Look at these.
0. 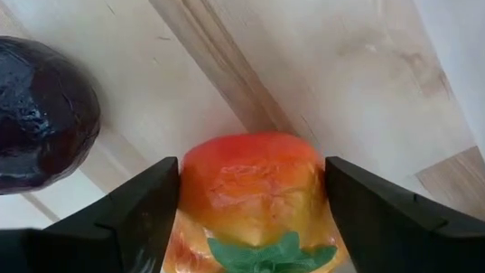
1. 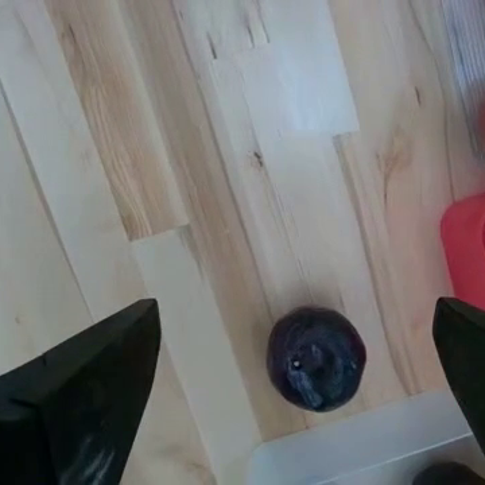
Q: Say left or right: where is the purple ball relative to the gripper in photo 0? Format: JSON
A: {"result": "left"}
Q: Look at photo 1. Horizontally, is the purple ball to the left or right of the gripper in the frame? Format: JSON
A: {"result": "right"}
